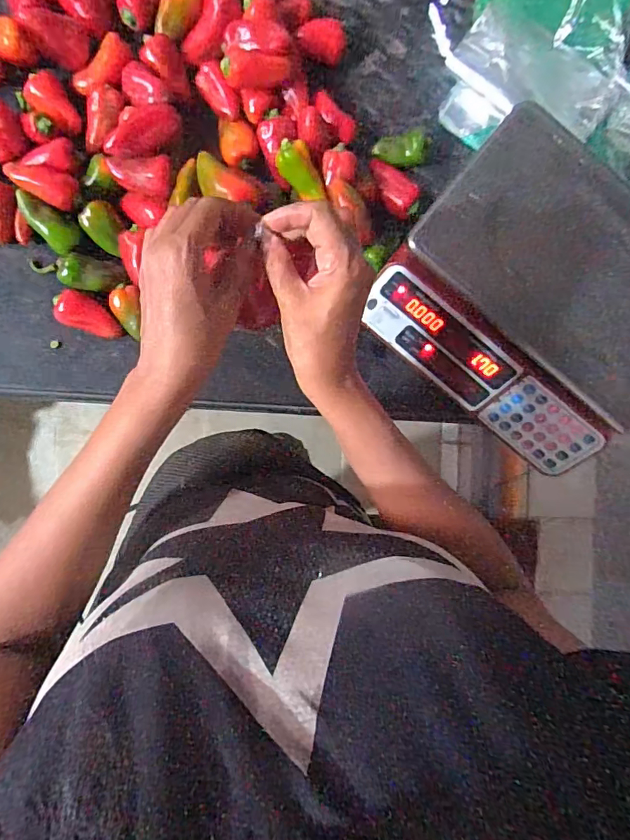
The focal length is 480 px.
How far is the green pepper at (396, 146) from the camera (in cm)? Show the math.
Edges: (371, 155), (429, 140)
True span: about 7.7 cm
Apparent span = sqrt((429 - 371)^2 + (155 - 140)^2) = 60 px
Depth = focal length * true span / apparent span = 480 * 7.7 / 60 = 61.6 cm
